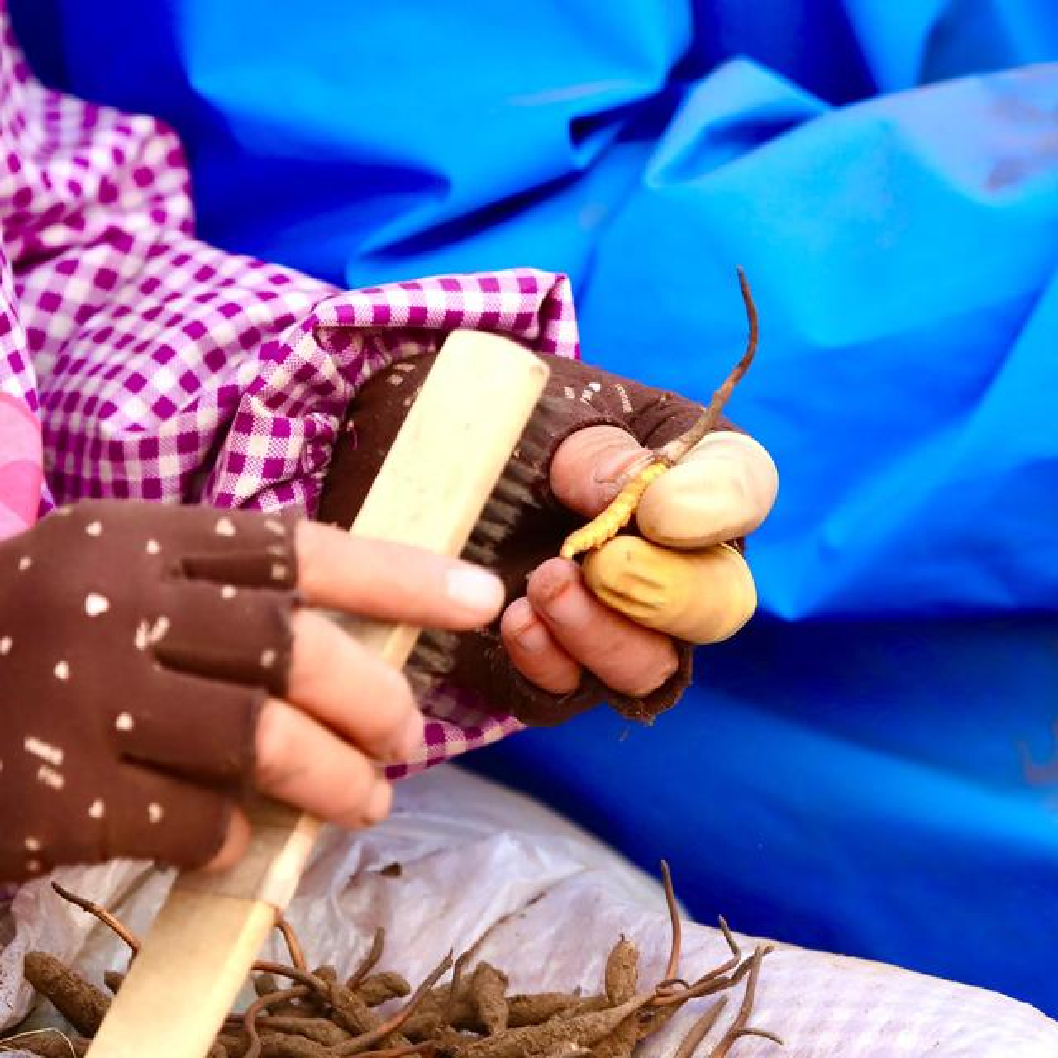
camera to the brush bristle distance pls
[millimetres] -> about 552 millimetres
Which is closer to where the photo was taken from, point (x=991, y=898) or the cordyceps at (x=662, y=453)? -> the cordyceps at (x=662, y=453)
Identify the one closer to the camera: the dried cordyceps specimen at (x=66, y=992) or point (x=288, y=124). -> the dried cordyceps specimen at (x=66, y=992)
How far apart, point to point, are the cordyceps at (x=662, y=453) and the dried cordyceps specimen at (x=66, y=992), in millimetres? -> about 210 millimetres
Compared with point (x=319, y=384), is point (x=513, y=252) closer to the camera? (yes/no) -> no
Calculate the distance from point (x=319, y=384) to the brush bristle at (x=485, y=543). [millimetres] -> about 112 millimetres
